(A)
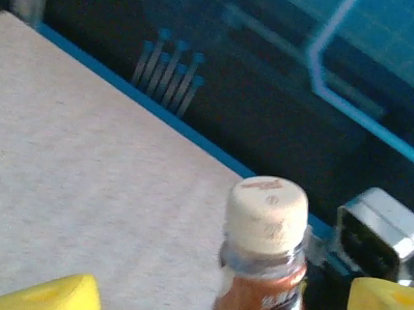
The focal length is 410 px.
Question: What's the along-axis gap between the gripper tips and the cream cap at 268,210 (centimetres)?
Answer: Around 5.5 centimetres.

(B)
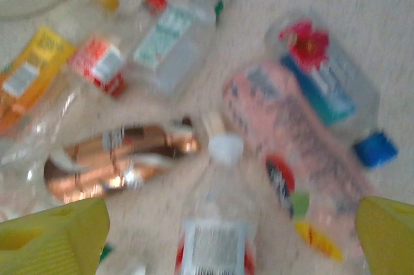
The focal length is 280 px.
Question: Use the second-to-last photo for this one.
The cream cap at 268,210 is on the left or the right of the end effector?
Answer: Right.

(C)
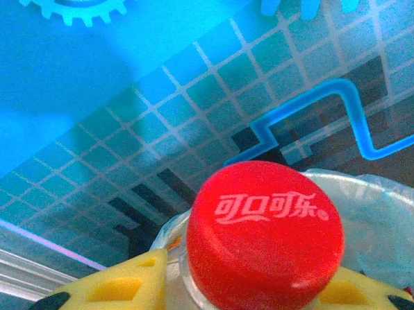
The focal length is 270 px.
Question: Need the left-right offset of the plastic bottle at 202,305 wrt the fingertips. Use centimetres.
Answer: 0.5 centimetres to the left.

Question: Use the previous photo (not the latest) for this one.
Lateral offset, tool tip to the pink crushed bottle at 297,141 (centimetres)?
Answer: 5.3 centimetres to the right.

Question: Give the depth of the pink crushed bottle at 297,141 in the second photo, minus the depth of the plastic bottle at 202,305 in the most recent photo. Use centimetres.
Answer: 15.3 centimetres.

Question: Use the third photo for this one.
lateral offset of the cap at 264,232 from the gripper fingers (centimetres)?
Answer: 0.8 centimetres to the right.

